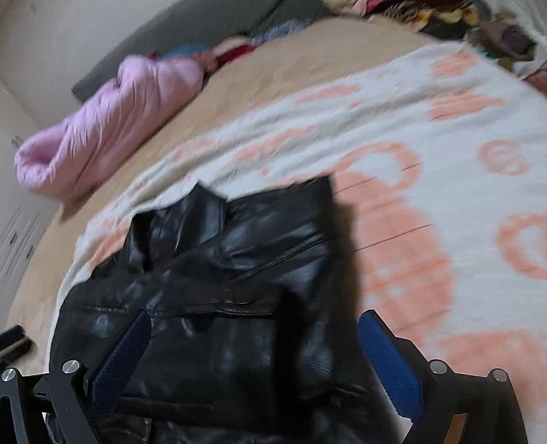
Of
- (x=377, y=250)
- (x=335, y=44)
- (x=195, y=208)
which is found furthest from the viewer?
(x=335, y=44)

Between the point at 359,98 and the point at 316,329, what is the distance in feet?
1.21

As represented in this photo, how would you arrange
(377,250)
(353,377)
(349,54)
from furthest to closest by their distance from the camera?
(349,54) > (377,250) > (353,377)

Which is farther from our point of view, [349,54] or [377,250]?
[349,54]

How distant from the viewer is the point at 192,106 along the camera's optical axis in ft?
2.85

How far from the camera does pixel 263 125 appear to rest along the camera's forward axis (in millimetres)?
434

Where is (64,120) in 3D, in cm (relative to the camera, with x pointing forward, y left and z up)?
(82.6, 95.1, 50.3)

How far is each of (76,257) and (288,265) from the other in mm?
524

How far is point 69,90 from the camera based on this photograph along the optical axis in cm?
156.7

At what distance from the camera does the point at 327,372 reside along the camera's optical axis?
0.443 ft

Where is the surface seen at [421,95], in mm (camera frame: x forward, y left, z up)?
(308, -227, 195)

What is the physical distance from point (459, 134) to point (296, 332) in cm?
28.9

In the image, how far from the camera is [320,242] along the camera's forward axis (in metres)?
0.19

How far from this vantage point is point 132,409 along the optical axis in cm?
16.4

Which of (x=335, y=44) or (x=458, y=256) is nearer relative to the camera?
(x=458, y=256)

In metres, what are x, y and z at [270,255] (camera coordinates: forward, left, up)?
(0.208, 0.002, -0.027)

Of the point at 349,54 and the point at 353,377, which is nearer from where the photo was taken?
the point at 353,377

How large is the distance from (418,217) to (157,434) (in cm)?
30.8

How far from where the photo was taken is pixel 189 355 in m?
0.17

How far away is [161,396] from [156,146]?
29.32 inches

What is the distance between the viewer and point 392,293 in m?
0.18

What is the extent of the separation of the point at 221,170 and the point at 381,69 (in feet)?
1.29

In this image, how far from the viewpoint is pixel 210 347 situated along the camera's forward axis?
169mm
